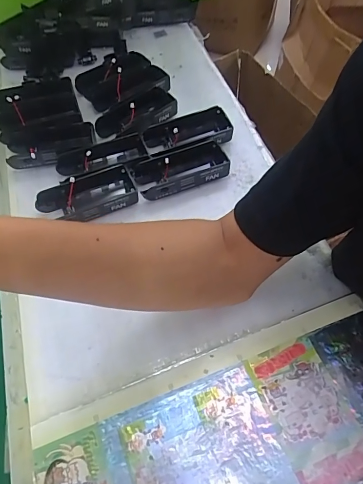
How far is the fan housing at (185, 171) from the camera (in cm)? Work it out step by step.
Edges: (136, 184), (226, 154)
Real size: about 11.3 cm
Size in the image = sqrt((226 - 136)^2 + (184 - 154)^2) = 95 px
Focal length: about 370 px
Depth = focal length * real size / size in the image = 370 * 11.3 / 95 = 44.0 cm
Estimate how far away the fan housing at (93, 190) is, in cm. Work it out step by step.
Edges: (38, 211), (132, 177)
Real size: about 11.2 cm
Size in the image = sqrt((132 - 38)^2 + (211 - 177)^2) = 100 px
Depth = focal length * real size / size in the image = 370 * 11.2 / 100 = 41.4 cm
